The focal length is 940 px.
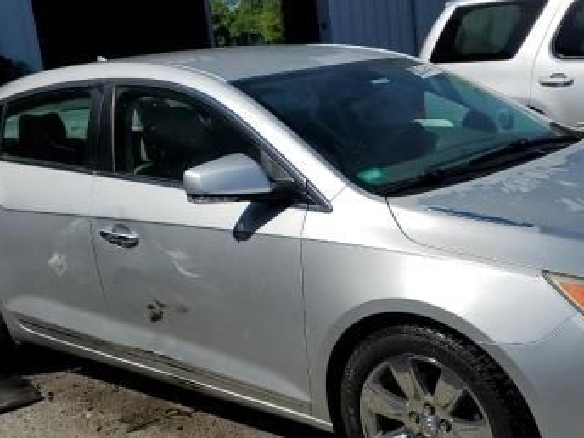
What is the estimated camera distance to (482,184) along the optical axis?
3.26 metres

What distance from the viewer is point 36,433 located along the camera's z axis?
13.8ft

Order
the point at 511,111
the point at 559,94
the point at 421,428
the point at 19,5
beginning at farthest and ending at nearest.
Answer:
the point at 19,5 → the point at 559,94 → the point at 511,111 → the point at 421,428

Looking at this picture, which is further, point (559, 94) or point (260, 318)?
point (559, 94)

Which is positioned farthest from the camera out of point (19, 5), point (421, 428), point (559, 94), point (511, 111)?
point (19, 5)

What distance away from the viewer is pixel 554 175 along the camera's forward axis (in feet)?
11.0

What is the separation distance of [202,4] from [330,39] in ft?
48.3

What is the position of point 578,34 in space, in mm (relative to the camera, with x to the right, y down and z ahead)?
(2106, -1355, 6885)

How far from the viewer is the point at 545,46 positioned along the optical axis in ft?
23.0

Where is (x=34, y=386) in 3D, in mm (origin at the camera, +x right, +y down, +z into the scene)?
(-1293, 845, 4790)

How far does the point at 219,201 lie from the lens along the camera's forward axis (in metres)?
3.45

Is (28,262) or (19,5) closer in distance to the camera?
(28,262)

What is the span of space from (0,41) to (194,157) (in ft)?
20.4

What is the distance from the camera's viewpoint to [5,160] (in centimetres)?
460

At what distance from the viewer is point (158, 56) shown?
437 centimetres

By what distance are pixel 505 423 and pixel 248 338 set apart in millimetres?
1077

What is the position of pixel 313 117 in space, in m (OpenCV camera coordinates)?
(0.08, -0.38, 3.56)

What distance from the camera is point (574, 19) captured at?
273 inches

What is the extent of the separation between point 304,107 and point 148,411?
1622 mm

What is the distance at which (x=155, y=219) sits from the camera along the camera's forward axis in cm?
370

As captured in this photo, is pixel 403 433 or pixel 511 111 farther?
pixel 511 111

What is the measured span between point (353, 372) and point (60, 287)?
168 cm

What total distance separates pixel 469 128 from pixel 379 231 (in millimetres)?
1020
